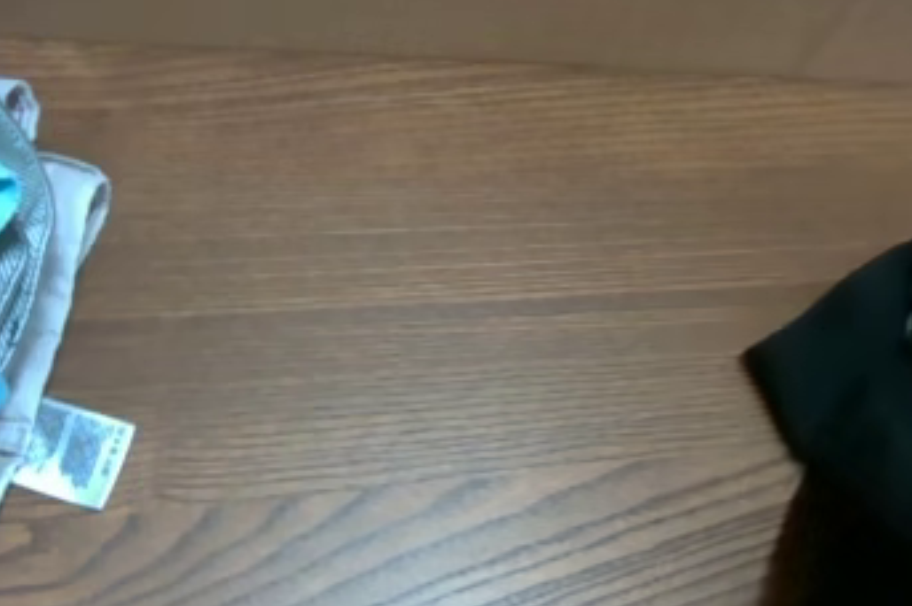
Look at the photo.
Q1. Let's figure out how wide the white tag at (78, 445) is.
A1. 3.7 cm

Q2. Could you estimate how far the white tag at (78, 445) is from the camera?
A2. 34.5 cm

